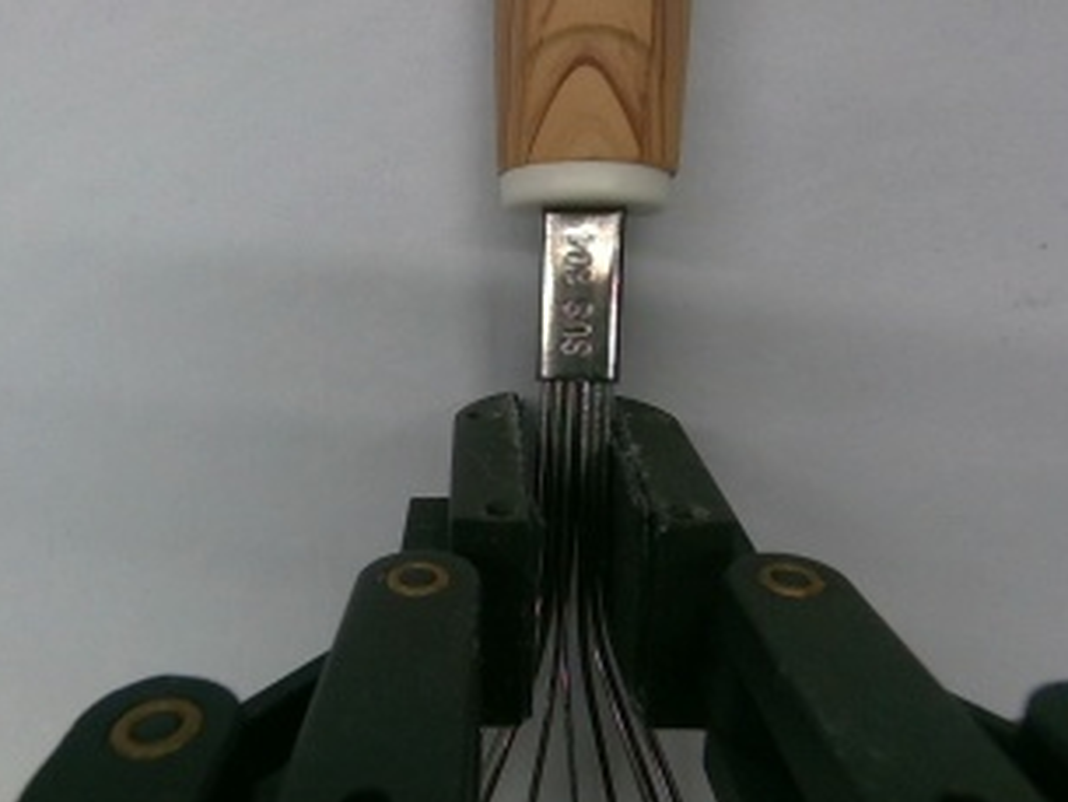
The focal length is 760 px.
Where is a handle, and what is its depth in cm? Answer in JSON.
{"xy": [590, 54], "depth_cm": 7.4}
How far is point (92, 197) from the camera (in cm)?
10.7
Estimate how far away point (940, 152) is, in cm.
9.7
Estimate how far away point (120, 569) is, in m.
0.116
